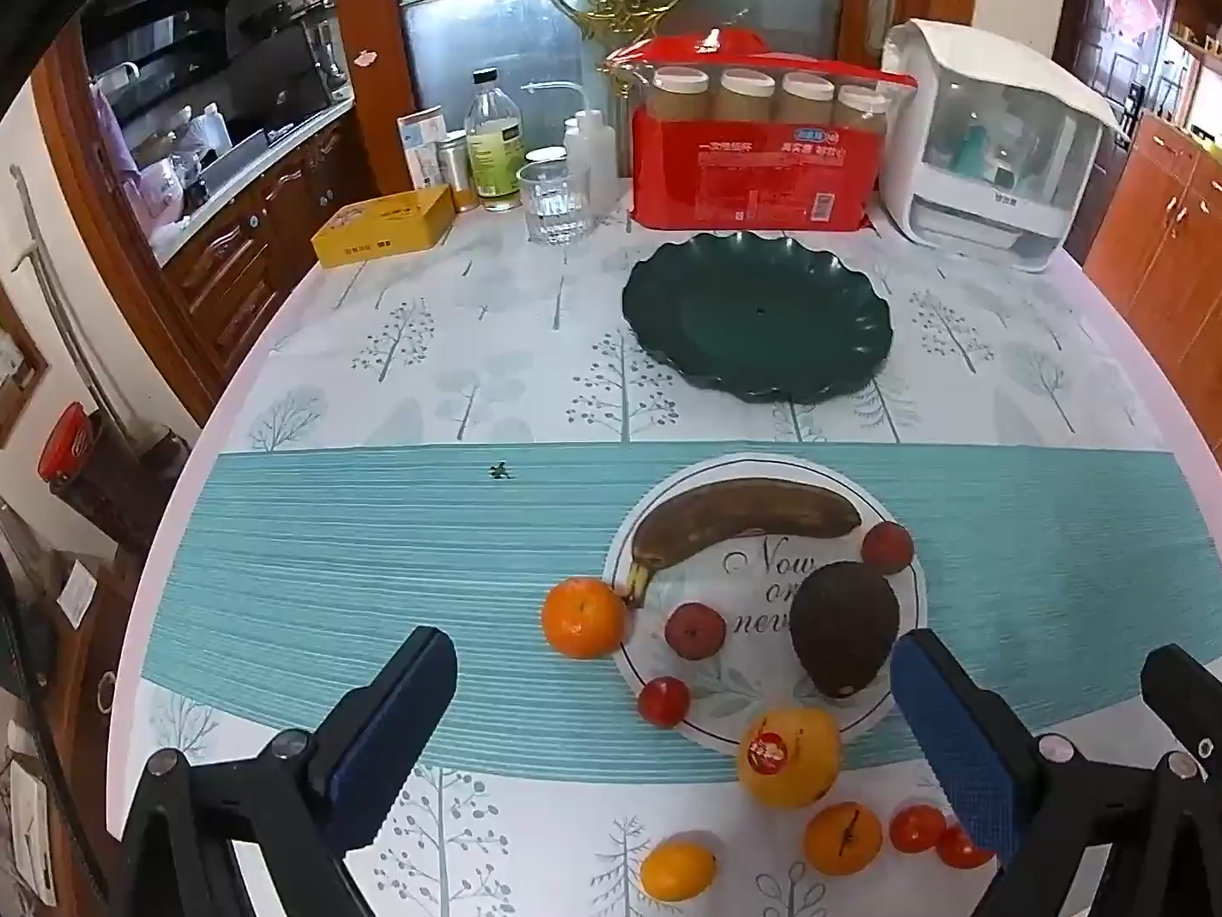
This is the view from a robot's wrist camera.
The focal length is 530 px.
To fit around the orange located at (582, 614), the fingers should spread 4.5 cm.
The distance separating the brown banana located at (701, 517) and the white appliance located at (992, 148) is roughly 57.4 cm.
Given the dark green plate located at (753, 319) and the orange located at (582, 614), the farther one from the lens is the dark green plate.
Of the white appliance located at (992, 148) and the brown banana located at (701, 517), the one in front from the camera's view is the brown banana.
